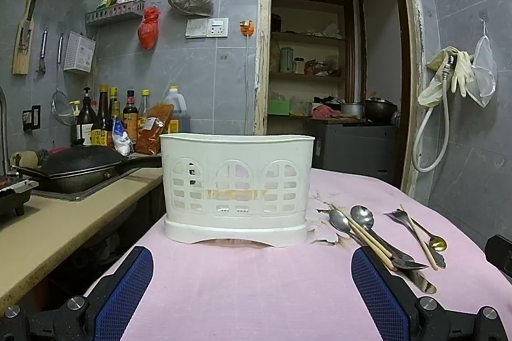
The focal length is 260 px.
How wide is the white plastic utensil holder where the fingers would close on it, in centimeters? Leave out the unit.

11.8

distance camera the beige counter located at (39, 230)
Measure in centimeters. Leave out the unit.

26.9

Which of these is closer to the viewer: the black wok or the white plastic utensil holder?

white plastic utensil holder

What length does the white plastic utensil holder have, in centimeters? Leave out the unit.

17.4

